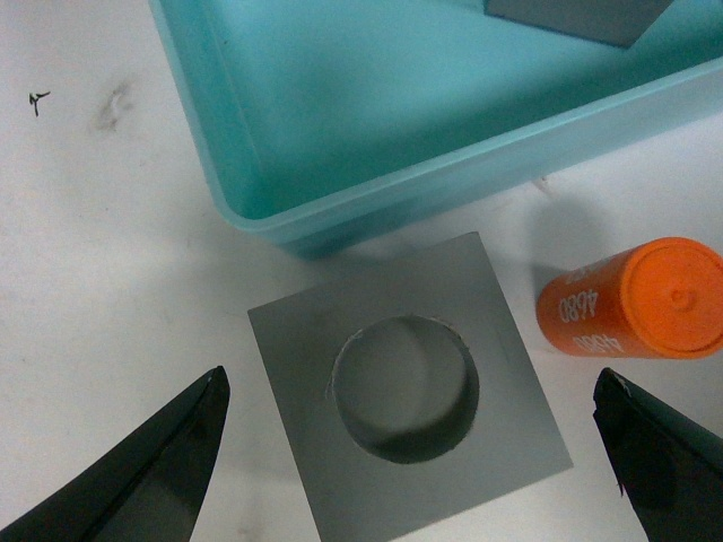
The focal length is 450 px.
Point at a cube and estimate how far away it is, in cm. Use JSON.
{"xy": [407, 391], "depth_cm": 16.6}
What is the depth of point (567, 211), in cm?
24.1
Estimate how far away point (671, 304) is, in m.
0.158
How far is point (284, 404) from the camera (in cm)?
15.4
